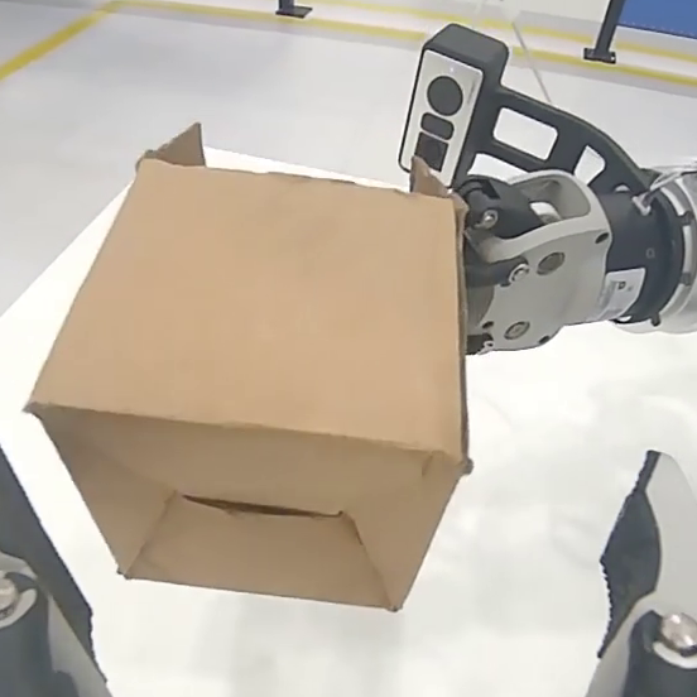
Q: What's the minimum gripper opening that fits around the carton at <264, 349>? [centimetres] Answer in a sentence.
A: To fit around the carton at <264, 349>, the fingers should spread 7.9 centimetres.
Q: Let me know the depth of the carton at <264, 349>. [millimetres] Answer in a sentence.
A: The camera is separated from the carton at <264, 349> by 116 millimetres.
